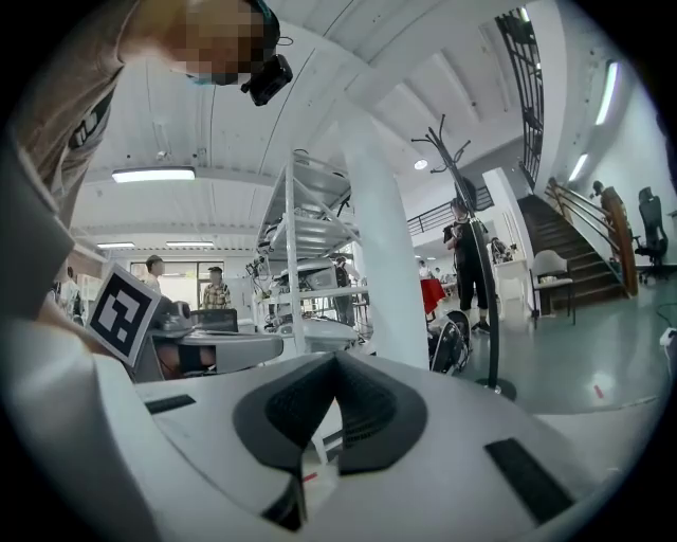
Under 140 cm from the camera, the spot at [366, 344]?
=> Yep
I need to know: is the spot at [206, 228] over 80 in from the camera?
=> Yep
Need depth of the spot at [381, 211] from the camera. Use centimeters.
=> ~80.8 cm
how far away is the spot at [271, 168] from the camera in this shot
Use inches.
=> ~71.1 in
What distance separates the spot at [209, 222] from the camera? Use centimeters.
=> ~269.5 cm
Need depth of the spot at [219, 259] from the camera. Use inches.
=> ~166.0 in
